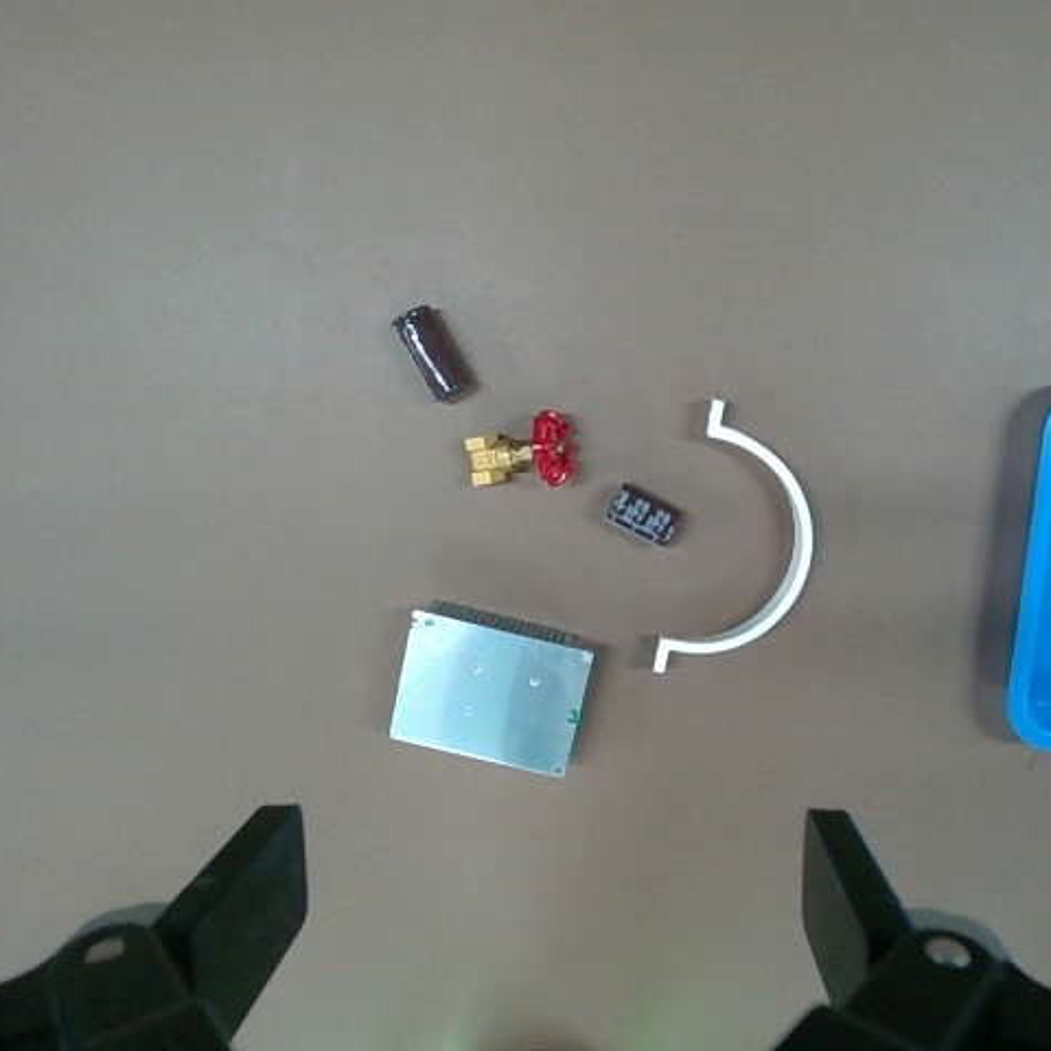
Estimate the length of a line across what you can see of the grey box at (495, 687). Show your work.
Actual size ≈ 12.8 cm
Opposite edges: (404, 666), (581, 708)
Apparent size = √((581 − 404)² + (708 − 666)²) = 182 px
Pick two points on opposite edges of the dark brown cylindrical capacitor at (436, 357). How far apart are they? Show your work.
Actual size ≈ 6.4 cm
Opposite edges: (410, 311), (458, 395)
Apparent size = √((458 − 410)² + (395 − 311)²) = 97 px
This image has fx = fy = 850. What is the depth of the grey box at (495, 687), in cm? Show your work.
Distance = focal length × actual size ÷ apparent size = 850 × 12.8 ÷ 182 = 59.8 cm
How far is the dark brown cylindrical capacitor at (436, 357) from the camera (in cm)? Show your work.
Distance = focal length × actual size ÷ apparent size = 850 × 6.4 ÷ 97 = 56.1 cm
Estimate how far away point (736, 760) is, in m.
0.644
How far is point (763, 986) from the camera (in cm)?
67.5
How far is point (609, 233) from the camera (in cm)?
58.3
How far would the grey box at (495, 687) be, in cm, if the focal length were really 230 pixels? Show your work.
Distance = focal length × actual size ÷ apparent size = 230 × 12.8 ÷ 182 = 16.2 cm
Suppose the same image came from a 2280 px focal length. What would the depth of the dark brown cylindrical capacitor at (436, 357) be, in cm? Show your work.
Distance = focal length × actual size ÷ apparent size = 2280 × 6.4 ÷ 97 = 150.4 cm
